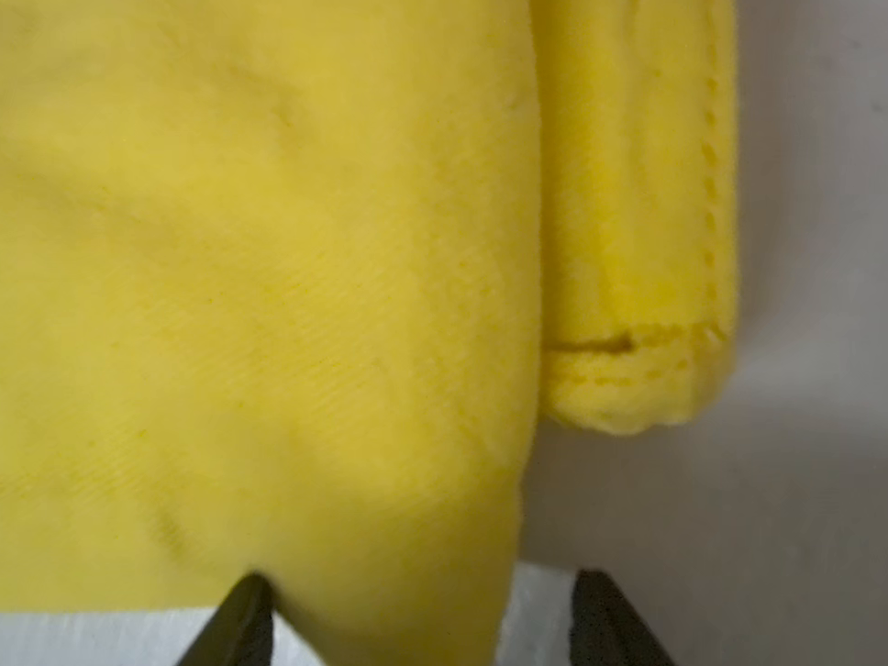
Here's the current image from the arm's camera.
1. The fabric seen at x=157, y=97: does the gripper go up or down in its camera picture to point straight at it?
Up in the wrist-cam view.
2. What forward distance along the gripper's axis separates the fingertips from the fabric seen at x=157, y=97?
3.5cm in the pointing direction.
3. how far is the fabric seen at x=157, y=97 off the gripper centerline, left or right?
Best guess: 4.0cm left.
